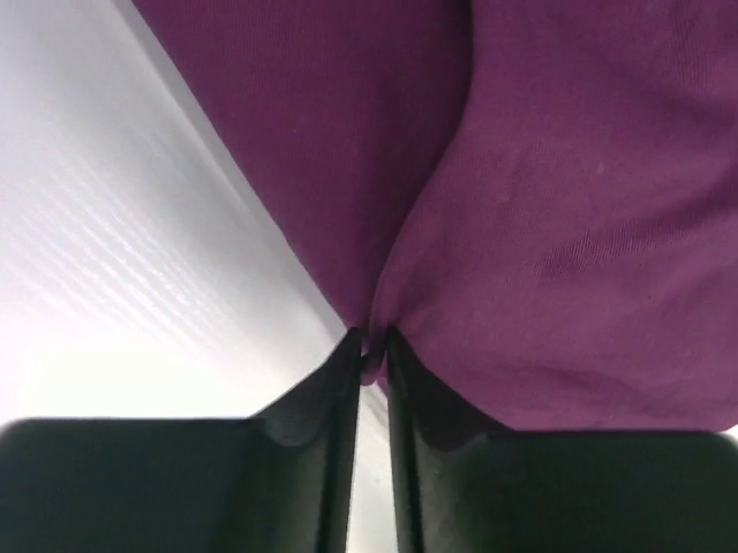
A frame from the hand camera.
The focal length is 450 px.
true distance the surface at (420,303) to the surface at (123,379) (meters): 0.131
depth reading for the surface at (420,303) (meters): 0.150
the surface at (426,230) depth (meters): 0.138
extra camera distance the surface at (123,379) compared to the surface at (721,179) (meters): 0.047
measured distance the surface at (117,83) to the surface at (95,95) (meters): 0.008
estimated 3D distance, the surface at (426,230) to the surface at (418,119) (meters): 0.033
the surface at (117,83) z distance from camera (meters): 0.137
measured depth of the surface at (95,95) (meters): 0.137
